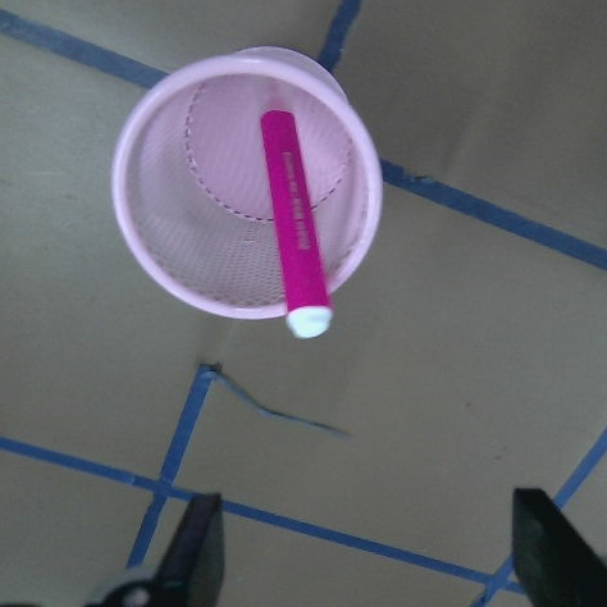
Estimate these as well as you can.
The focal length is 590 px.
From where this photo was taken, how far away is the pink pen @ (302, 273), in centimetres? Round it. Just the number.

20

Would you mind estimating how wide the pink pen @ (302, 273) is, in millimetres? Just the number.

13

